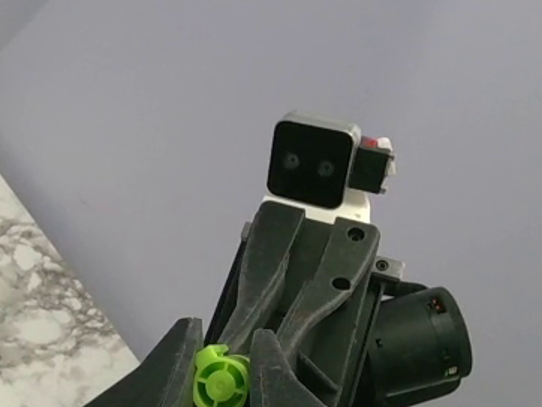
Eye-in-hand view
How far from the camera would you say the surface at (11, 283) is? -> 76.9 cm.
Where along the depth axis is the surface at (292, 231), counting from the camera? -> 26.5 cm.
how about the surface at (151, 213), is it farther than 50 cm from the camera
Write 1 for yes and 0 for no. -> 1
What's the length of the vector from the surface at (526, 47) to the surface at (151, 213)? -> 55.2 cm.
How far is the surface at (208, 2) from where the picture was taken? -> 83.6 cm.
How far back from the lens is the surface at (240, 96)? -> 84.1 cm.
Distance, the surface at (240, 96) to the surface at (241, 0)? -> 12.5 cm.
